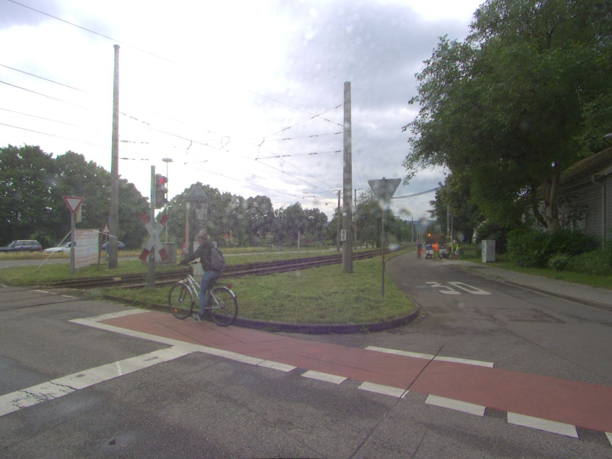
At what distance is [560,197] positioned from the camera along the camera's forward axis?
81.7 ft

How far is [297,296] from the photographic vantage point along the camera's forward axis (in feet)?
30.1

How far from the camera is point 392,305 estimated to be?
28.2ft

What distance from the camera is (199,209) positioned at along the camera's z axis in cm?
2551

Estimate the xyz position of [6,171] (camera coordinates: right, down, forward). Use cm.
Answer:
(-3953, -741, 4756)

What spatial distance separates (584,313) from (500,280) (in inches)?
303

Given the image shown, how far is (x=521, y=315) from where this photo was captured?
8.56 meters

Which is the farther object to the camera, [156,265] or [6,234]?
[6,234]

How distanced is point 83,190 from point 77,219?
14.2ft

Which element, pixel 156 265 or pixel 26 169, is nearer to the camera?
pixel 156 265

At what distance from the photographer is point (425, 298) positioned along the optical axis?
11.2 m

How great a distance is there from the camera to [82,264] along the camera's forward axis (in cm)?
1729

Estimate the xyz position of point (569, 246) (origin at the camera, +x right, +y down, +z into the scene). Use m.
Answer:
(13.15, 0.84, 19.54)

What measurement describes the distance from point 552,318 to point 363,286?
4.60 metres

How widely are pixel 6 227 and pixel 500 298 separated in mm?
59182

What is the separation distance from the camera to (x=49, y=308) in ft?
26.7

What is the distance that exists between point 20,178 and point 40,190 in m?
2.53

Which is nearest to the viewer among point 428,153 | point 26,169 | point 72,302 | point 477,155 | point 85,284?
point 72,302

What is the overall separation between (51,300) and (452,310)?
1000 centimetres

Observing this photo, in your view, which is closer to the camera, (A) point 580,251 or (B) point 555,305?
(B) point 555,305

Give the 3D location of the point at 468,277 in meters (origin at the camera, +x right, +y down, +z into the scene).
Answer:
(7.54, 2.18, 17.90)

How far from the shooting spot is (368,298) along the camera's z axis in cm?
881

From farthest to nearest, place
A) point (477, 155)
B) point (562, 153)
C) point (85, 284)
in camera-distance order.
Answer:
point (477, 155) > point (562, 153) > point (85, 284)
